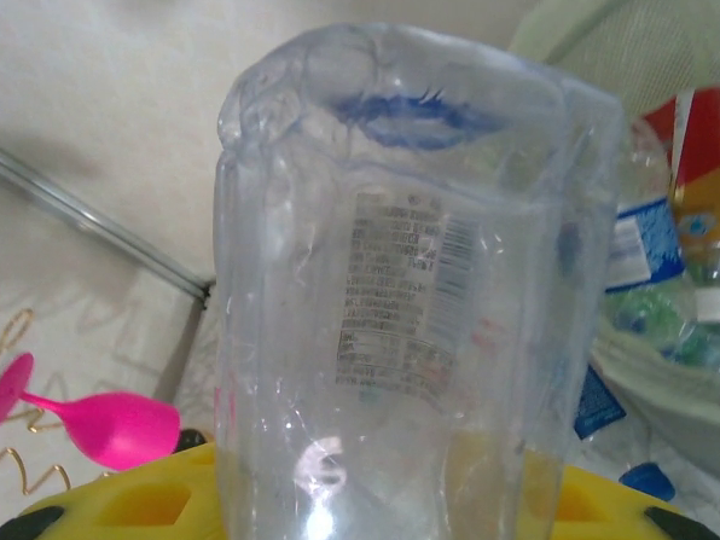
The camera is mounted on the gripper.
Query: please estimate depth for the spot at (x=103, y=191)
[cm]
Result: about 73.5 cm
Query: Between the spot at (x=707, y=135) and the spot at (x=45, y=300), what's closest to the camera?
Result: the spot at (x=707, y=135)
Query: Who's closer to the camera, the spot at (x=620, y=237) or the spot at (x=118, y=254)?
Result: the spot at (x=620, y=237)
Query: What's the camera depth reading for the spot at (x=199, y=207)? [cm]
Result: about 73.5 cm
Query: I'd like the distance from the camera to the spot at (x=15, y=152). [cm]
Result: about 68.1 cm
Query: What distance is there between the spot at (x=199, y=207) and the spot at (x=15, y=152)? [cm]
Result: about 27.1 cm
